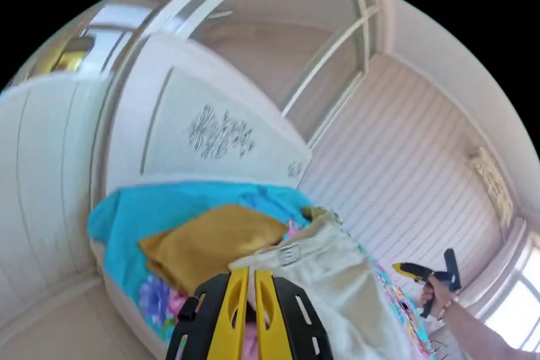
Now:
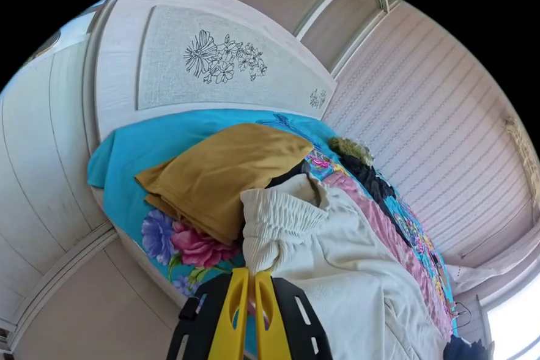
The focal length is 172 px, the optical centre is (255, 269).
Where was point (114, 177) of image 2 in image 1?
[119, 235]
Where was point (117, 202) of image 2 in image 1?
[120, 259]
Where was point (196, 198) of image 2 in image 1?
[191, 269]
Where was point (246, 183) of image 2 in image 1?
[230, 260]
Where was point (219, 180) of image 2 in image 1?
[210, 256]
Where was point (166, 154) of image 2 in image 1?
[165, 223]
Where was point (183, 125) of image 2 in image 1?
[180, 197]
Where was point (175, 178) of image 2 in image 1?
[174, 249]
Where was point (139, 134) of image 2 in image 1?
[142, 199]
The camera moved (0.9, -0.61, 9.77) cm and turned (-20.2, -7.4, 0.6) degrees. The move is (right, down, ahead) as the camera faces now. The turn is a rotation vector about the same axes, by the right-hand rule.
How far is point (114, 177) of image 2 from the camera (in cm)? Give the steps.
In image 1: (119, 235)
Lens distortion: too large to triangulate
Depth by eye ≈ 34.7 cm
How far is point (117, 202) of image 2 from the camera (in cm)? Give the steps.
In image 1: (120, 259)
Lens distortion: too large to triangulate
Depth by eye ≈ 35.7 cm
